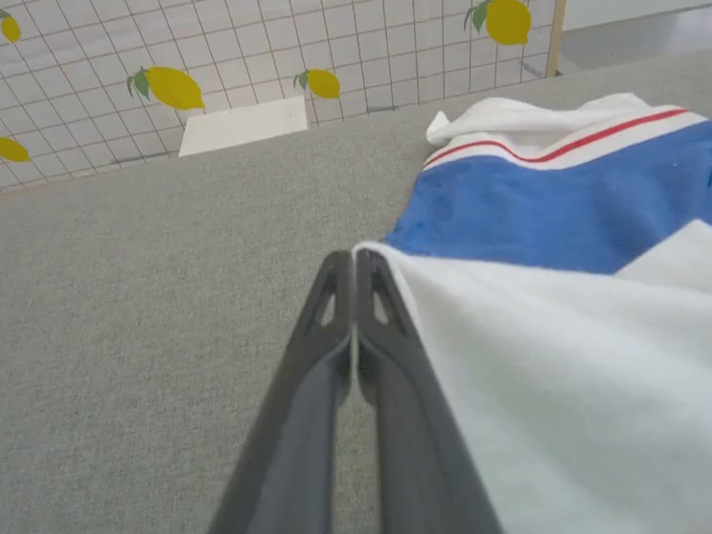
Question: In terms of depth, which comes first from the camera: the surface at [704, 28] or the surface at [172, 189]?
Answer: The surface at [172, 189].

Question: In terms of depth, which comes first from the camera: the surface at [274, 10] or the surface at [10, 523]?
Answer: The surface at [10, 523].

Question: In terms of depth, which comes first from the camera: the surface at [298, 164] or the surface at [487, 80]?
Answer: The surface at [298, 164].

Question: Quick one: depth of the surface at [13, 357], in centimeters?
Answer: 23.8cm.

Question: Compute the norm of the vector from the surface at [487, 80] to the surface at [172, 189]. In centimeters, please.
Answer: 72.3cm.

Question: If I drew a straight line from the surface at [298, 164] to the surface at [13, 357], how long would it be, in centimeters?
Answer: 20.2cm.

